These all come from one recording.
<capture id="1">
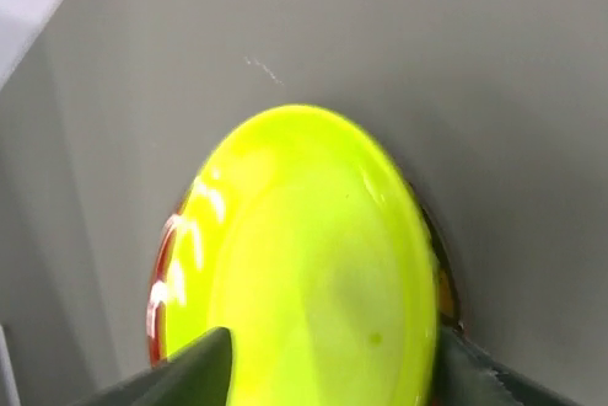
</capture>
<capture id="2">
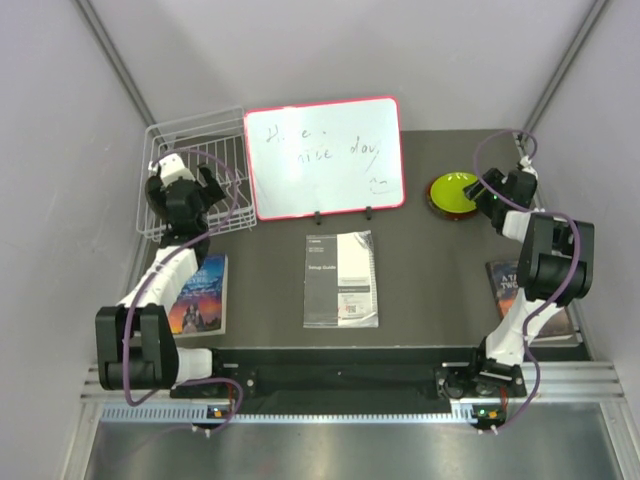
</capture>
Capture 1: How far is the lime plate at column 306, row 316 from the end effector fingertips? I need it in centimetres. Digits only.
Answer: 3.0
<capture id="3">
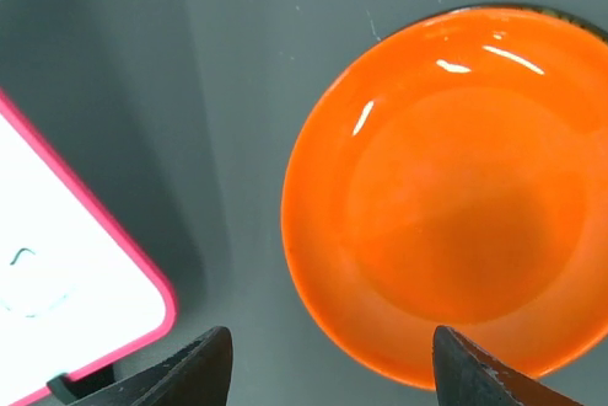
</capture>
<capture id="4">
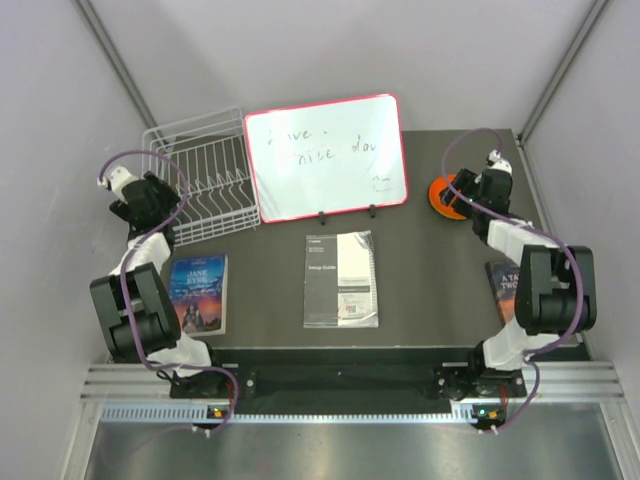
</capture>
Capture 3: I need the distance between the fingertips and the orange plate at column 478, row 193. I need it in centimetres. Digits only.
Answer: 9.9
